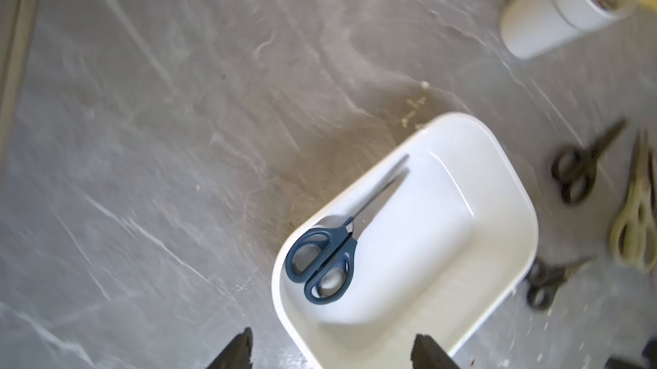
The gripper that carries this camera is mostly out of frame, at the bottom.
Is the black scissors at (546, 278) right of the gripper or left of it?

right

Project the fingertip-to-black scissors at (546, 278) vector onto the approach axis: how long is it? Answer in inches.

about 6.9 inches

The navy scissors at (328, 269): still ahead of the fingertips after they advance 11 inches in the direction they face? Write 1 for yes and 0 for no.

0

